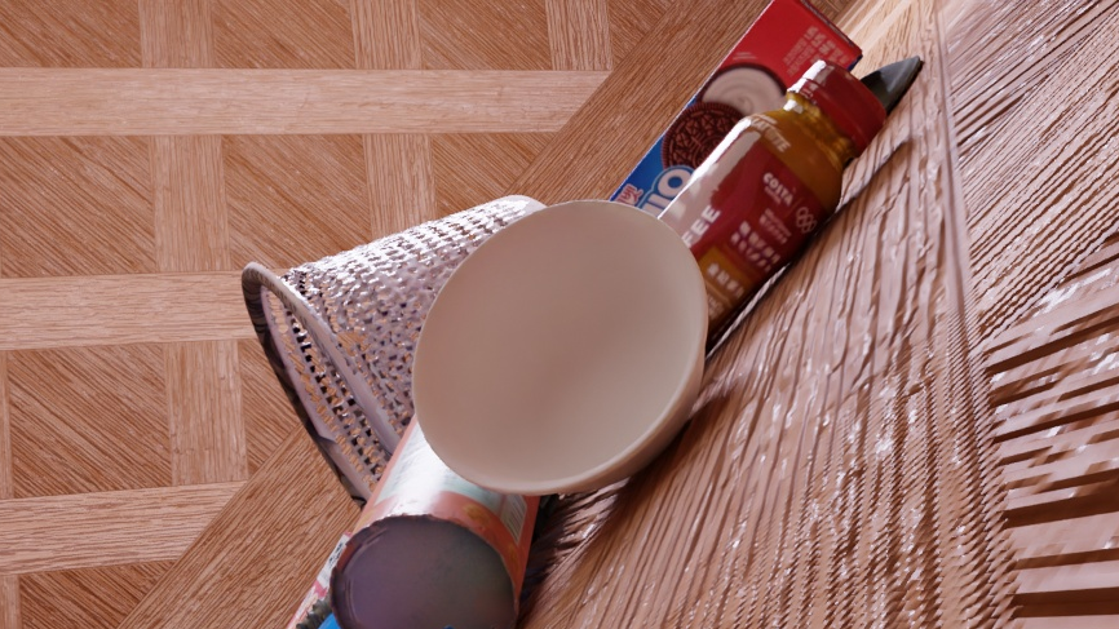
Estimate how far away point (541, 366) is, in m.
0.42
